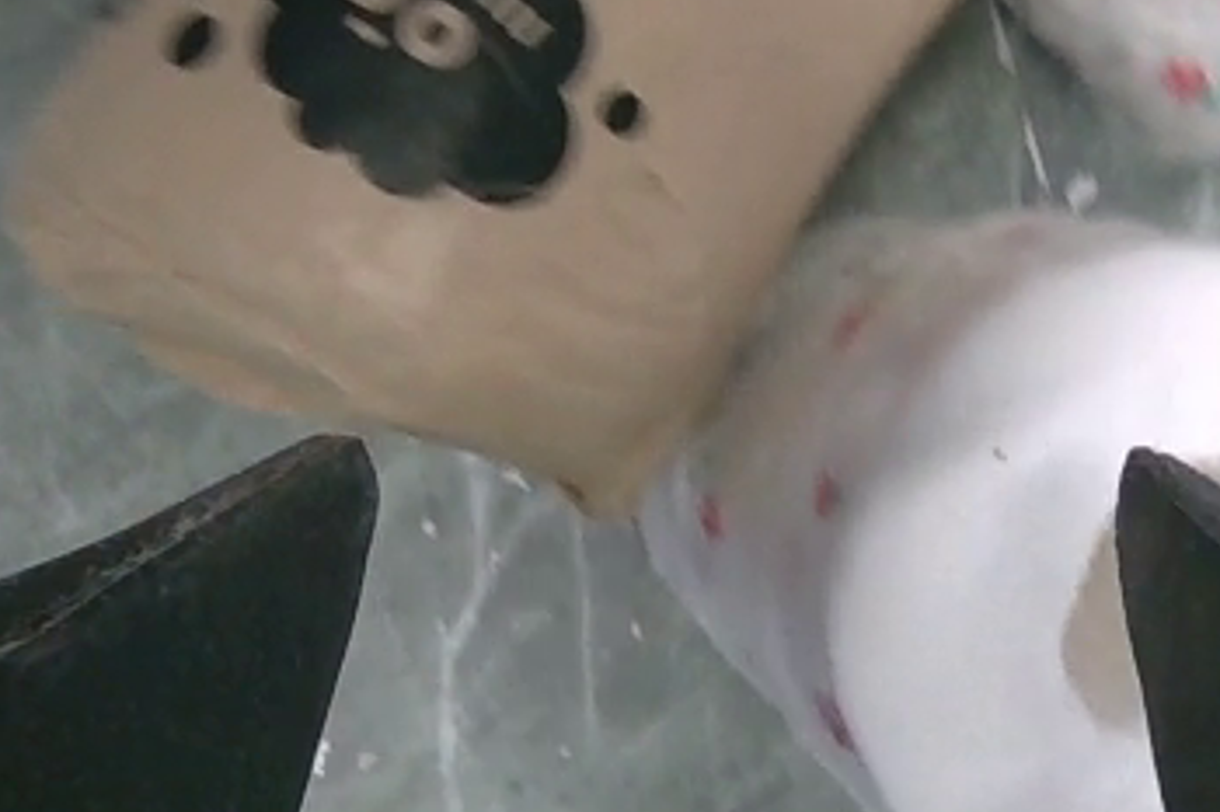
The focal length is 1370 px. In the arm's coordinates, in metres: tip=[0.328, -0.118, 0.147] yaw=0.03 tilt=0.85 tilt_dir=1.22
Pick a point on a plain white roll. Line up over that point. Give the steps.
Plain white roll: pixel (887, 517)
Where the gripper would land: (677, 419)
Error right in the image ≈ 0.022 m
Error up in the image ≈ -0.011 m
Image right, in the arm's axes = (cos(yaw), sin(yaw)) = (cos(0.03), sin(0.03)) = (1.000, 0.030)
Image up, in the arm's axes = (-sin(yaw), cos(yaw)) = (-0.030, 1.000)
Move = error right × image right + error up × image up = 0.022 × (1.000, 0.030) + (-0.011) × (-0.030, 1.000) = (0.022, -0.010) m
Goal = tip + move = (0.328, -0.118) + (0.022, -0.010) = (0.350, -0.128) m
Distance to move = √(0.022² + (-0.010)²) = 0.024 m
Lined up before the move (within 0.02 m)? 0.024 ≥ 0.02, so no
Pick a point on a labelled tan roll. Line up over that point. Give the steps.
Labelled tan roll: pixel (468, 106)
Where the gripper would land: (677, 419)
Error right in the image ≈ -0.031 m
Error up in the image ≈ 0.043 m
Image right, in the arm's axes = (cos(yaw), sin(yaw)) = (cos(0.03), sin(0.03)) = (1.000, 0.030)
Image up, in the arm's axes = (-sin(yaw), cos(yaw)) = (-0.030, 1.000)
Move = error right × image right + error up × image up = -0.031 × (1.000, 0.030) + 0.043 × (-0.030, 1.000) = (-0.032, 0.042) m
Goal = tip + move = (0.328, -0.118) + (-0.032, 0.042) = (0.296, -0.076) m
Distance to move = √((-0.032)² + 0.042²) = 0.053 m
Lined up before the move (within 0.02 m)? 0.053 ≥ 0.02, so no
